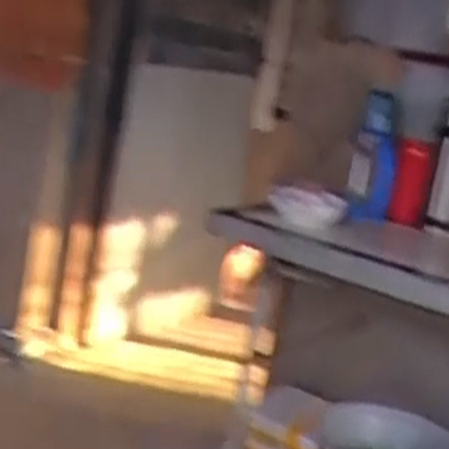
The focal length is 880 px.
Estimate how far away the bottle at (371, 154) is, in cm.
170.1
